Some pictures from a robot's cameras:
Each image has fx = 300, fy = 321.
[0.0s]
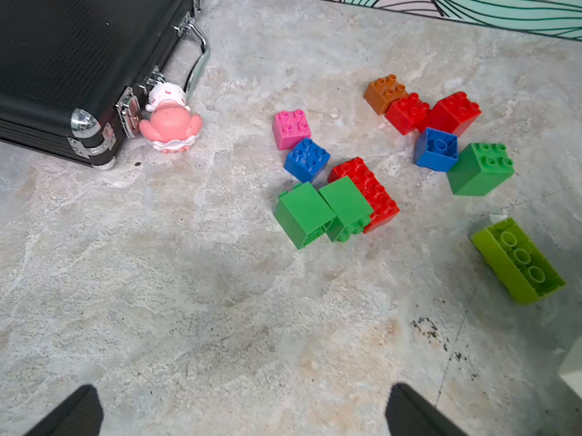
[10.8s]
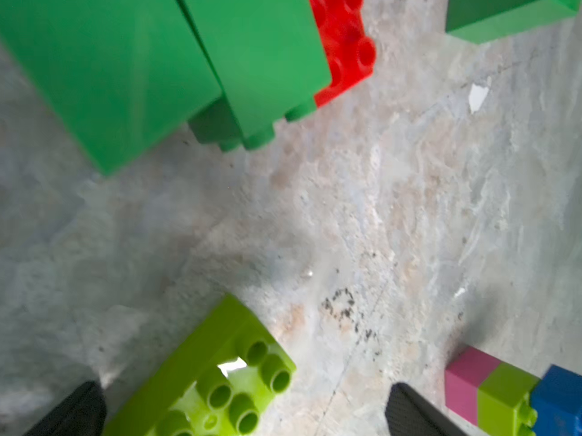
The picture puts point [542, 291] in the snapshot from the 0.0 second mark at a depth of 28.7 centimeters.
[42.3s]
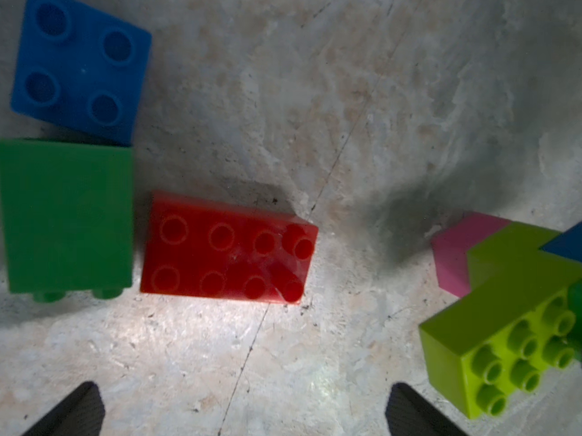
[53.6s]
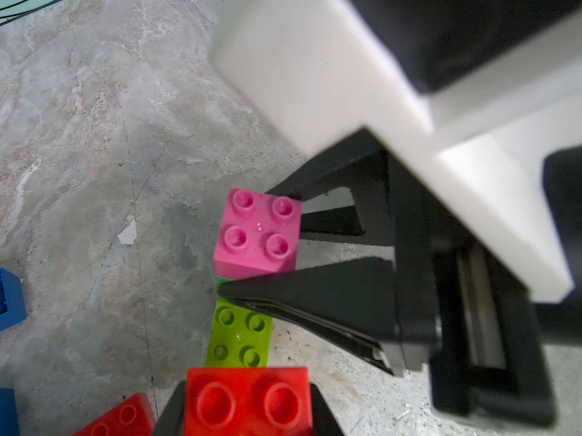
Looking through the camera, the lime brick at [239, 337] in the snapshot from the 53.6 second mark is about 14.7 centimeters away.
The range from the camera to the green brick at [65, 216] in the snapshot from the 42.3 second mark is 7.2 centimeters.
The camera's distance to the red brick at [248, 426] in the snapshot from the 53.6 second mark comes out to 7.5 centimeters.
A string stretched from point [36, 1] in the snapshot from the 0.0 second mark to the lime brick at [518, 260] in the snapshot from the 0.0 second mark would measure 50.2 centimeters.
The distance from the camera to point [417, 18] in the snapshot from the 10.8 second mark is 15.2 centimeters.
